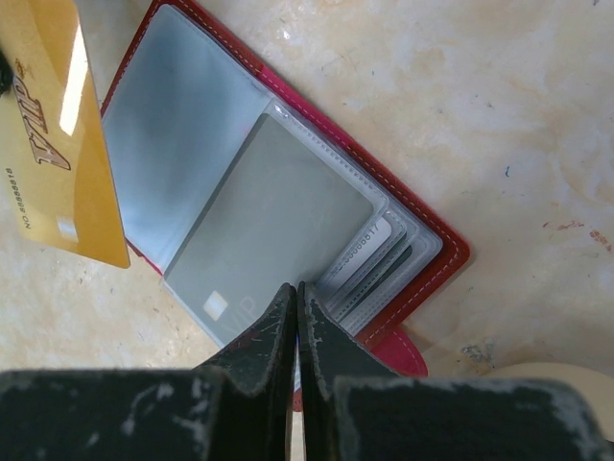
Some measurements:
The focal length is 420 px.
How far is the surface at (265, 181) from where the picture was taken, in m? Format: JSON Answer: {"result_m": 0.150}
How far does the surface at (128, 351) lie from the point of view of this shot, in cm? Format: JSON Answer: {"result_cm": 21.8}
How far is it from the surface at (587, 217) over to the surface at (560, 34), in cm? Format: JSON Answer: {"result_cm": 5.6}
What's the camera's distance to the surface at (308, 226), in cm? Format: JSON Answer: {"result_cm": 14.6}
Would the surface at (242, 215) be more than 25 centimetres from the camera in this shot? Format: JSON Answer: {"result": false}
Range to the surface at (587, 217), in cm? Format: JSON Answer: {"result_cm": 12.8}
